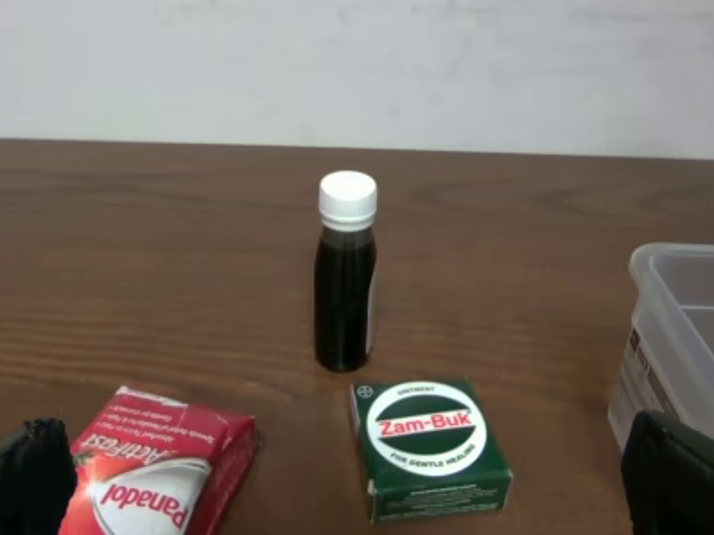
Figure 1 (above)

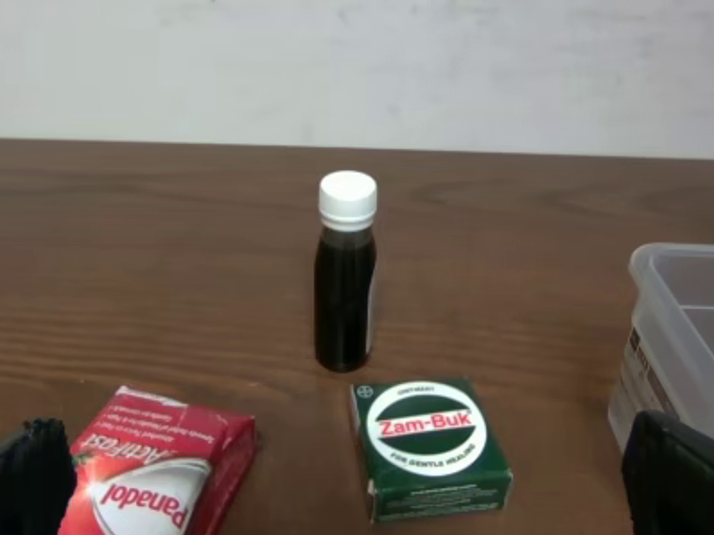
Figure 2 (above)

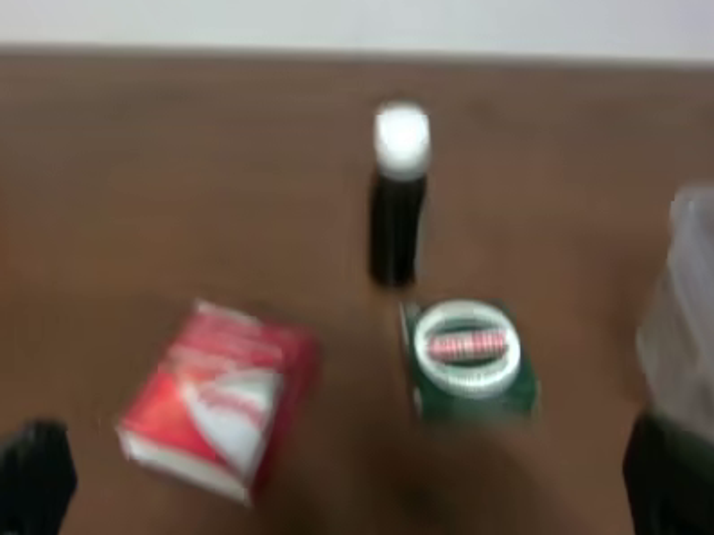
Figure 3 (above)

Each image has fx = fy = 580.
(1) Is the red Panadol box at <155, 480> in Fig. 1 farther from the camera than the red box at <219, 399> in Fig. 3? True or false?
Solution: false
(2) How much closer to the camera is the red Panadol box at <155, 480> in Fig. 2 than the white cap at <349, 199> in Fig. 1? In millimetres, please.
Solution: 48
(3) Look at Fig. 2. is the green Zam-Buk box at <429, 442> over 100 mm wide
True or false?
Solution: false
